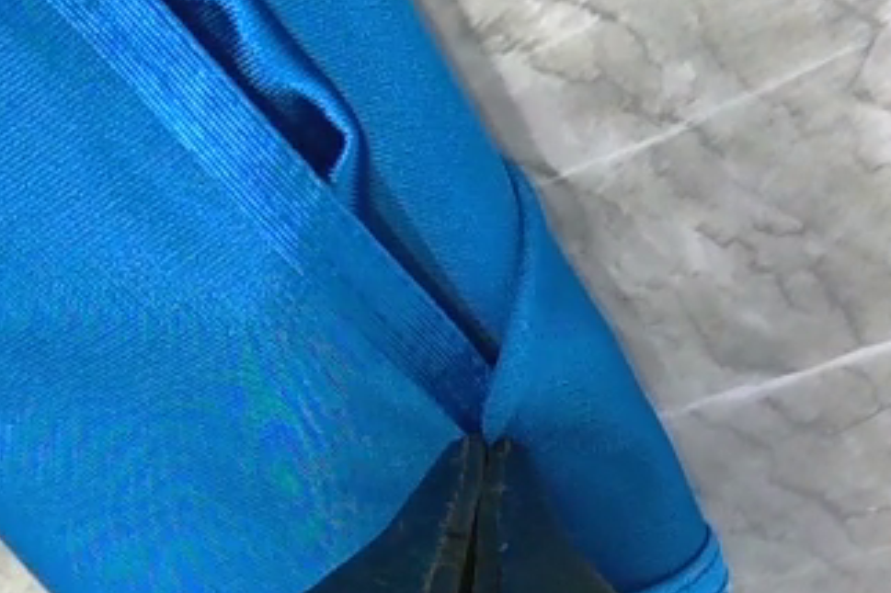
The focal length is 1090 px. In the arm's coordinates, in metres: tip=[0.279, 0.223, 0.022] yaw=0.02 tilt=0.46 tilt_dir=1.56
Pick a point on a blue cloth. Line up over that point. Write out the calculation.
Blue cloth: pixel (34, 67)
Spot straight below the gripper: (485, 445)
Offset right in the picture ≈ -0.053 m
Offset up in the picture ≈ 0.054 m
Picture right, in the arm's axes = (cos(yaw), sin(yaw)) = (cos(0.02), sin(0.02)) = (1.000, 0.020)
Picture up, in the arm's axes = (-sin(yaw), cos(yaw)) = (-0.020, 1.000)
Move = offset right · picture right + offset up · picture up = -0.053 · (1.000, 0.020) + 0.054 · (-0.020, 1.000) = (-0.054, 0.053) m
New position = tip + move = (0.279, 0.223) + (-0.054, 0.053) = (0.225, 0.276) m
Length of the move = √((-0.054)² + 0.053²) = 0.076 m
Lined up before moving (within 0.02 m)? 0.076 ≥ 0.02, so no
